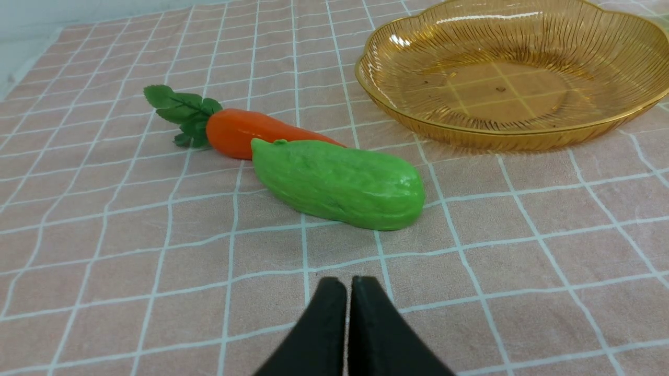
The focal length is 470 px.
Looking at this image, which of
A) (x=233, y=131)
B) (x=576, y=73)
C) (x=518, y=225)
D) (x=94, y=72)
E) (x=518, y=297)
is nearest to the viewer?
(x=518, y=297)

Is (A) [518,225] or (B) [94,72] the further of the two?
(B) [94,72]

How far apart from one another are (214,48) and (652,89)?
433 mm

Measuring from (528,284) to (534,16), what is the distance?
0.303m

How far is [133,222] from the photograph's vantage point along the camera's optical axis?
0.335 m

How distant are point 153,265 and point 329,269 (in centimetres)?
11.5

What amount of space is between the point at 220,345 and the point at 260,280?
4.4 centimetres

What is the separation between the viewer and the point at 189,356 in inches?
9.68

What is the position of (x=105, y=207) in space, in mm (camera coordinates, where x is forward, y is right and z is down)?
(352, -171, 10)

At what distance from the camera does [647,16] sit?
0.497 meters

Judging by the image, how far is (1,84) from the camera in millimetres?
544

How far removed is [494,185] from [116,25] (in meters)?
0.564

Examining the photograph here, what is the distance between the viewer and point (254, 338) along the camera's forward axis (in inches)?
9.81

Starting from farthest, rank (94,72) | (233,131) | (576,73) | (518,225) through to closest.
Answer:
(94,72) > (576,73) > (233,131) > (518,225)

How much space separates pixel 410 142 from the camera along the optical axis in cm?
36.3

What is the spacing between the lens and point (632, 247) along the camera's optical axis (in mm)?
267

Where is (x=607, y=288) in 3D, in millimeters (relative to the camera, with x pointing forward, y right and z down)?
(249, 142, 49)

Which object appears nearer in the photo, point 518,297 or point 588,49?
point 518,297

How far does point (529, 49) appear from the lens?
446 mm

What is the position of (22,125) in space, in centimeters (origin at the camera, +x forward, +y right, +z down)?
(46.1, -30.6, -6.7)

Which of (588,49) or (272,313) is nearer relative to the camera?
(272,313)

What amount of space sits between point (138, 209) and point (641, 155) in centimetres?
35.6

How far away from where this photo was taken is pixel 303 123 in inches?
15.95
